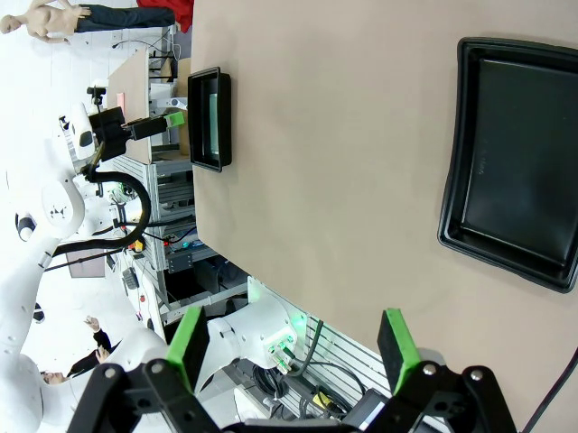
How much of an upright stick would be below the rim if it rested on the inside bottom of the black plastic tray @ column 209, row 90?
2.8 cm.
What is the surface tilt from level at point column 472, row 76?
80 degrees.
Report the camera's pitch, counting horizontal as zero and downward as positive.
39 degrees.
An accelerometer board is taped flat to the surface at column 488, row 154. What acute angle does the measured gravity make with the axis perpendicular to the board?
1 degree.
